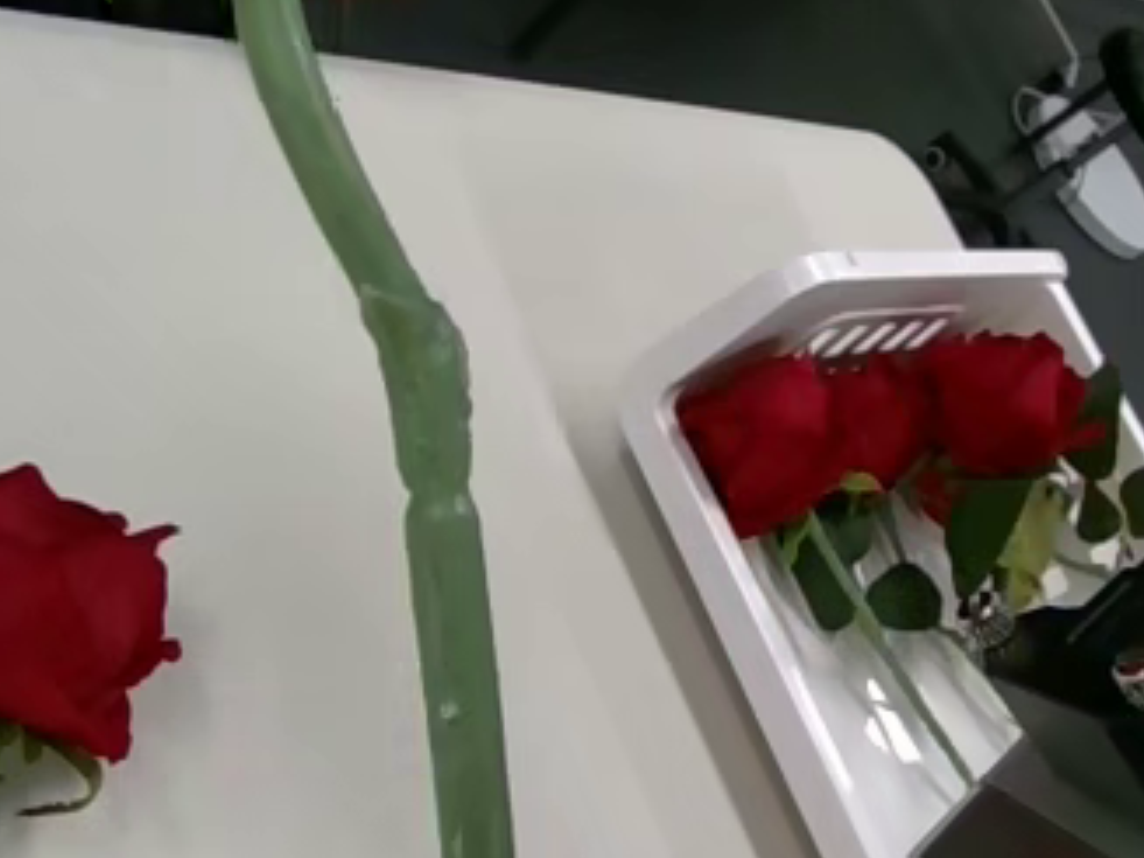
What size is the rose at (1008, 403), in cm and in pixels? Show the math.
Physical span ≈ 6.6 cm
Opposite edges: (935, 409), (1082, 399)
Span in pixels = √((1082 − 935)² + (409 − 399)²) = 147 px
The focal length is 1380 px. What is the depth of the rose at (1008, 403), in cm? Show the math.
Depth = focal length × physical span ÷ span in pixels = 1380 × 6.6 ÷ 147 = 62.0 cm
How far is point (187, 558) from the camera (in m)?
0.455
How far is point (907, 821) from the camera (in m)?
0.614
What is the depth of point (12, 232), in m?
0.472
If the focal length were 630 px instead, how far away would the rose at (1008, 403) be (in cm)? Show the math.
Depth = focal length × physical span ÷ span in pixels = 630 × 6.6 ÷ 147 = 28.3 cm
